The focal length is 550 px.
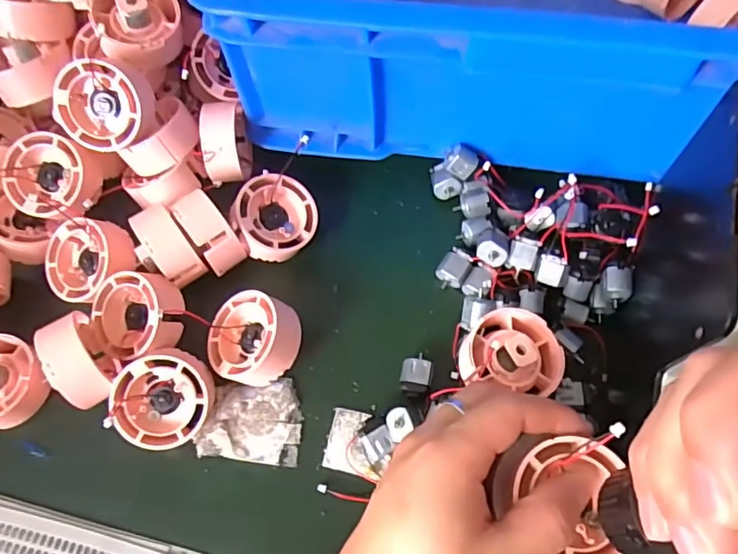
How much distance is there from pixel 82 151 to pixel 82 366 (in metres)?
0.142

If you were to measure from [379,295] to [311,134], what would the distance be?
123 mm

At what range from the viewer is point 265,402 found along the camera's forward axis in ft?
1.136

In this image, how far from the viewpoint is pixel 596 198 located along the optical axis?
1.245 ft

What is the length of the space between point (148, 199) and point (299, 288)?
0.389ft

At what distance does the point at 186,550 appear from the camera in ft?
1.044

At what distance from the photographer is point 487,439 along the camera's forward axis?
0.231 m

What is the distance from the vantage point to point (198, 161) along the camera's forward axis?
38.3 cm

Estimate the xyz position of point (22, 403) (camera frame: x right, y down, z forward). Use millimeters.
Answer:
(-215, 78, 344)

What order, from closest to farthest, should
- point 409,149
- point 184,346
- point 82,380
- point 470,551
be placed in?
1. point 470,551
2. point 82,380
3. point 184,346
4. point 409,149

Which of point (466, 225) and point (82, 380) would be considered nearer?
point (82, 380)

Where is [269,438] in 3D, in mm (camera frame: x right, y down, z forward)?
(-61, 99, 339)

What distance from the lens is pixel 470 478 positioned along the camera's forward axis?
221 millimetres

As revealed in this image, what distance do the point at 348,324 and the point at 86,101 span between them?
22.1cm

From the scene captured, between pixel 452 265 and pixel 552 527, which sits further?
pixel 452 265

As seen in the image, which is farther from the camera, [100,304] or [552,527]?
[100,304]

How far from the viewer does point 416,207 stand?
39.9 centimetres

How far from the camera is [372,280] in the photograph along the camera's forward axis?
38.3cm

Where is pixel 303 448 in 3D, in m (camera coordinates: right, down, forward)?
(-0.040, 0.105, 0.338)

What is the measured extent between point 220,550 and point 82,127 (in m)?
0.274

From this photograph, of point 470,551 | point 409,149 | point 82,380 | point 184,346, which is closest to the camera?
point 470,551

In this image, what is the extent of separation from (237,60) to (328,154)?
0.084m

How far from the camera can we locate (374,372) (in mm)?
355
